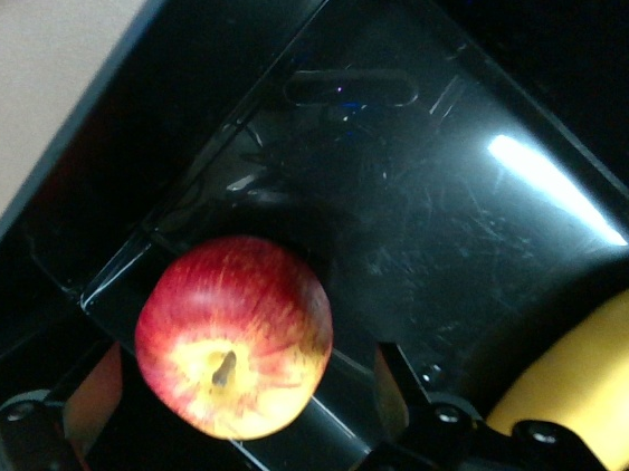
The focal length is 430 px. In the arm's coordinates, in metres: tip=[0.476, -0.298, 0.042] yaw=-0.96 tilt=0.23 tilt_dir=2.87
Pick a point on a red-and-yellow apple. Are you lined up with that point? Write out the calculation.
Red-and-yellow apple: at (234, 335)
Spot straight below the gripper: (247, 371)
Offset right in the image ≈ 0.001 m
Offset up in the image ≈ 0.027 m
Image right, in the arm's axes = (cos(yaw), sin(yaw)) = (cos(-0.96), sin(-0.96)) = (0.574, -0.819)
Image up, in the arm's axes = (-sin(yaw), cos(yaw)) = (0.819, 0.574)
Move = offset right × image right + offset up × image up = 0.001 × (0.574, -0.819) + 0.027 × (0.819, 0.574) = (0.023, 0.015) m
Target = tip + move = (0.476, -0.298) + (0.023, 0.015) = (0.499, -0.283) m
Length of the move = √(0.023² + 0.015²) = 0.027 m
Lined up (within 0.02 m)? 0.027 ≥ 0.02, so no
